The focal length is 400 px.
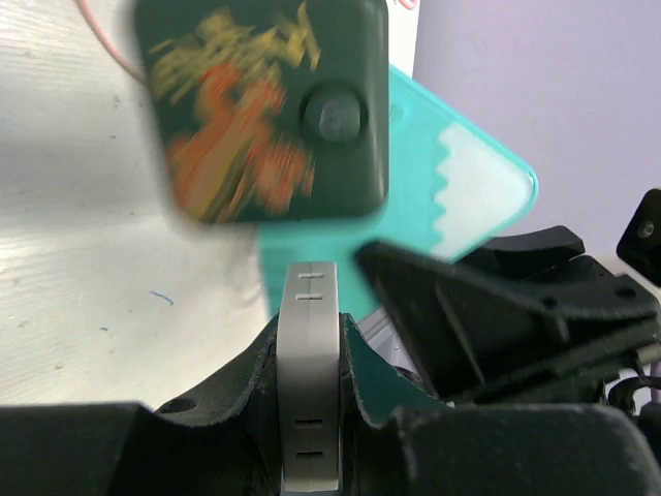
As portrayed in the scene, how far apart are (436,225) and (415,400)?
0.320 feet

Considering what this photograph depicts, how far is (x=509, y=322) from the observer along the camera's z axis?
0.17 meters

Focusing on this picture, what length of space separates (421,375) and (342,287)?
0.06m

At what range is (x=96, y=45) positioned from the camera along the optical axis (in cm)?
21.9

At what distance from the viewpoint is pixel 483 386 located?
17.4 cm

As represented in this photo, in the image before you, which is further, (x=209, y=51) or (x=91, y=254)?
(x=91, y=254)

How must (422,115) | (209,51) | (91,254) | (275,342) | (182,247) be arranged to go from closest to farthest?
(209,51) → (275,342) → (422,115) → (91,254) → (182,247)

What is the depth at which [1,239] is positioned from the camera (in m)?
0.20

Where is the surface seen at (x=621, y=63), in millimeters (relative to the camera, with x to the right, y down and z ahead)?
(369, -244, 517)

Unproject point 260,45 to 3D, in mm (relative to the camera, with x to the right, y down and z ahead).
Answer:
(-15, -41, 79)

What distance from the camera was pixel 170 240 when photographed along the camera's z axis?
0.29 m

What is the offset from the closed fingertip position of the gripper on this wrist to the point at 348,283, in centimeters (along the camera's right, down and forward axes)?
(1.3, -1.1, 2.2)

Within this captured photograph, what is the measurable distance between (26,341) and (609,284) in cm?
29.4

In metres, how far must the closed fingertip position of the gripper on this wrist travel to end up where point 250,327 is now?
0.26

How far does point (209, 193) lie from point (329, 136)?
31 mm

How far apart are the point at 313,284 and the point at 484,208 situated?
77mm

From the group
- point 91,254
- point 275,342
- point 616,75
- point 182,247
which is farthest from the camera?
point 616,75

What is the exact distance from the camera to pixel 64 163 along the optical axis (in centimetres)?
21.8

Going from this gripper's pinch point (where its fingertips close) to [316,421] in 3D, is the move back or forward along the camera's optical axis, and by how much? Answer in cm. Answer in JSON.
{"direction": "back", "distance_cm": 4.9}

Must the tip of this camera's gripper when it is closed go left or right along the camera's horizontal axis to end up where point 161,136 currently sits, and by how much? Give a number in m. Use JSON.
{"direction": "left", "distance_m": 0.030}

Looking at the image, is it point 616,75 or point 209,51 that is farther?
point 616,75

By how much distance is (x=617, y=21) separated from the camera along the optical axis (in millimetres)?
509

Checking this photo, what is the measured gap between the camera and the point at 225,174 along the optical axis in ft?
0.30

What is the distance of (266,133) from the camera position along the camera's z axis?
0.09m

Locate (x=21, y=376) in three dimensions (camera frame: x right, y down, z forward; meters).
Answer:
(-0.176, 0.070, 0.221)

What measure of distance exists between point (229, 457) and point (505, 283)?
14.6 centimetres
